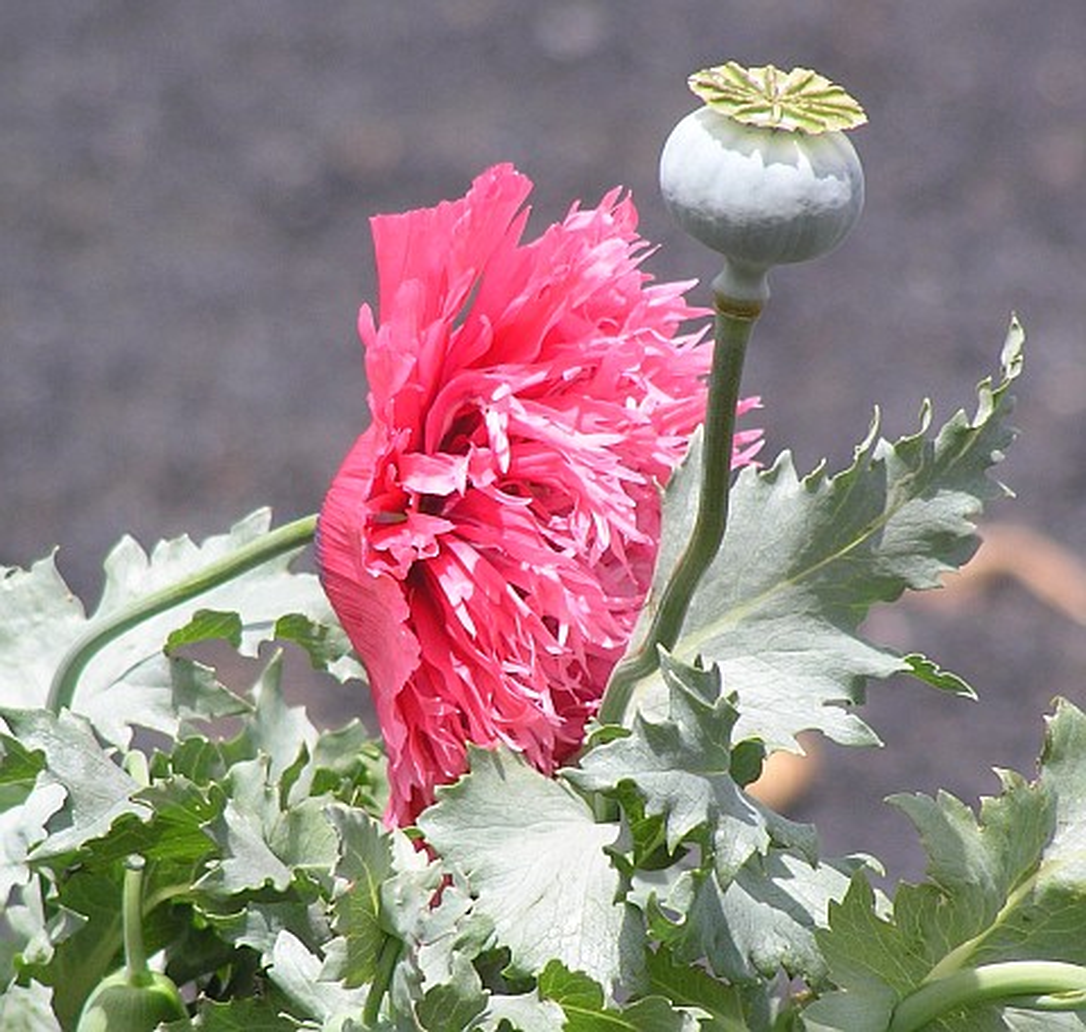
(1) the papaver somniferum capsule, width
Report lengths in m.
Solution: Approximately 0.034 metres
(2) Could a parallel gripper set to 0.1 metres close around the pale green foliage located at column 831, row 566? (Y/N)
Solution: Y
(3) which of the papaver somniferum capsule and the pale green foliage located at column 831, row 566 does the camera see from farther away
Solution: The pale green foliage
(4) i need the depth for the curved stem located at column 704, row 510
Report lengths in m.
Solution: Approximately 0.580 metres
